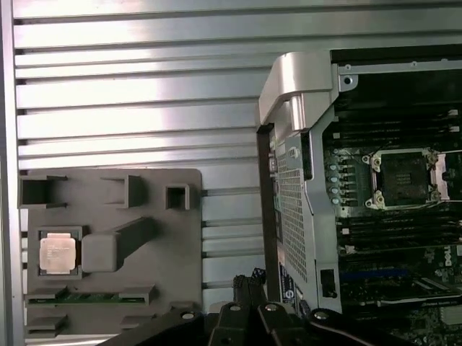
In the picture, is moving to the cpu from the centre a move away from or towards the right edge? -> Away from.
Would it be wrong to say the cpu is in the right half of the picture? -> Yes.
